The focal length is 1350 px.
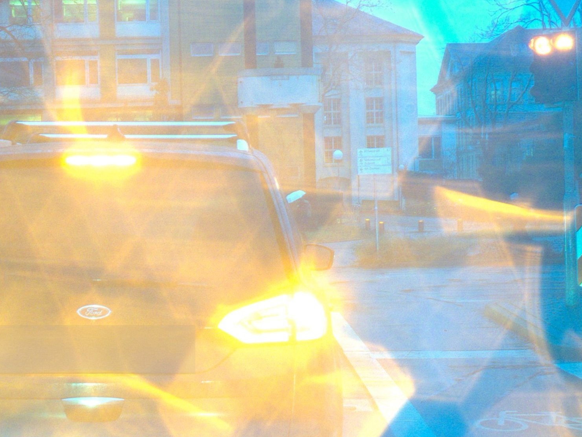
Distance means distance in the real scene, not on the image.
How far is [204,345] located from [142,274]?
332mm

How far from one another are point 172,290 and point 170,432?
50cm

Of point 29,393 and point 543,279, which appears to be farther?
point 543,279

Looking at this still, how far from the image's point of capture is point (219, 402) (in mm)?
4710

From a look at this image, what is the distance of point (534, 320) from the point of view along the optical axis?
1259 centimetres

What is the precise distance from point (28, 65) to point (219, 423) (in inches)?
340

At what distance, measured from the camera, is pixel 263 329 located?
189 inches

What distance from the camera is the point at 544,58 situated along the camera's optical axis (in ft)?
41.1

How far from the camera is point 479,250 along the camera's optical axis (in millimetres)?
12679

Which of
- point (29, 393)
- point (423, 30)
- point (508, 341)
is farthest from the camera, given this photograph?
point (423, 30)

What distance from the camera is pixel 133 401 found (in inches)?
185

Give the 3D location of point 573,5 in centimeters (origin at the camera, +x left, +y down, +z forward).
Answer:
(-323, -242, 1547)

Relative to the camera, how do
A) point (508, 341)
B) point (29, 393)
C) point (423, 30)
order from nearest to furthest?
1. point (29, 393)
2. point (508, 341)
3. point (423, 30)

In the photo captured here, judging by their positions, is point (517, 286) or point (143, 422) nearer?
point (143, 422)

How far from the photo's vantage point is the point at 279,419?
4.72 m

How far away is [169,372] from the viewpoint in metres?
4.69

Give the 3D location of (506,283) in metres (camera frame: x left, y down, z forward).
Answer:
(-2.02, 0.60, 12.68)

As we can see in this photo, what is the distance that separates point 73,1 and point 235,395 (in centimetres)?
869

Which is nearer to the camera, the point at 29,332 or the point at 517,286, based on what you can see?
the point at 29,332

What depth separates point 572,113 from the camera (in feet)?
41.1

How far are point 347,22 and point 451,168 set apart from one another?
3674 mm

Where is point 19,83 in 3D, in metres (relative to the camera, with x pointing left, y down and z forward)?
(2.58, -1.28, 12.77)

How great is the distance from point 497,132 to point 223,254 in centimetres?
820
